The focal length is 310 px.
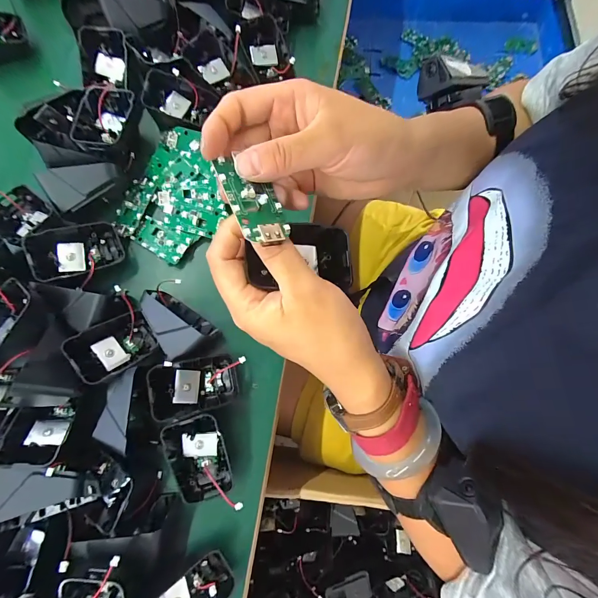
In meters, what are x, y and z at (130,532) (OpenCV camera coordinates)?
(-0.131, 0.181, 0.243)

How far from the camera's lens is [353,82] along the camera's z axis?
26.93 inches

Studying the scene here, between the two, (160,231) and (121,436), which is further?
(160,231)

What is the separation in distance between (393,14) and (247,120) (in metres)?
0.78

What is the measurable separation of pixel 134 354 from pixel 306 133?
0.768ft

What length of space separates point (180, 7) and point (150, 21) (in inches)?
1.37

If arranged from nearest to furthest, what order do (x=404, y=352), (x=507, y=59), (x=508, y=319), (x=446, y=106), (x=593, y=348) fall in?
(x=593, y=348)
(x=508, y=319)
(x=404, y=352)
(x=446, y=106)
(x=507, y=59)

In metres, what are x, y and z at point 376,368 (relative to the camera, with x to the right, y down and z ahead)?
(0.045, 0.040, 0.183)

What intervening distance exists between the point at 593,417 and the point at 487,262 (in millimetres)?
99

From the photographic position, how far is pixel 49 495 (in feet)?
0.68

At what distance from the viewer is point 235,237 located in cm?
18.0

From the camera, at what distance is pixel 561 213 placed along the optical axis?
0.16 m

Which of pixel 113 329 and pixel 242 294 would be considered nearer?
pixel 242 294

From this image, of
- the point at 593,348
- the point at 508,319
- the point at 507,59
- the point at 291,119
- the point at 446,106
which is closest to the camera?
the point at 593,348

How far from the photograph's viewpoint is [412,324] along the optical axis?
233 mm

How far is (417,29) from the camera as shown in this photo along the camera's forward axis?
0.71m

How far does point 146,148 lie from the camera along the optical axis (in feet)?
1.13

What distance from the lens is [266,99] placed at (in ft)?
0.61

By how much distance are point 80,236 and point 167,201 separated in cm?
8.4

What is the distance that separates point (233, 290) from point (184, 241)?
156 millimetres

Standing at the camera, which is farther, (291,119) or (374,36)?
(374,36)

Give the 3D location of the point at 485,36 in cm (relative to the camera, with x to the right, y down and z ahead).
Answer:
(42.3, -59.5, 71.0)

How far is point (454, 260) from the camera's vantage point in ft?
0.72
